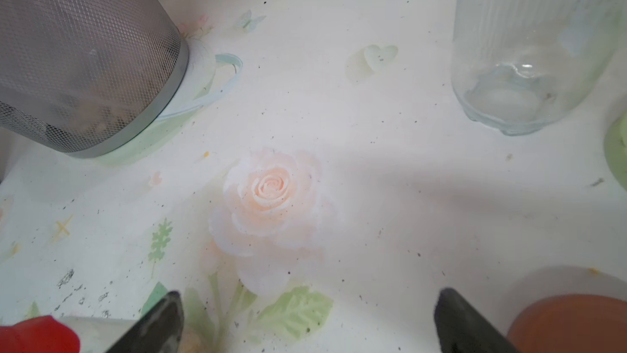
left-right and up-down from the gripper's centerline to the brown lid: 13.0 centimeters to the right / 4.9 centimeters down.
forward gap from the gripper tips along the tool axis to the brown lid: 1.9 centimeters.
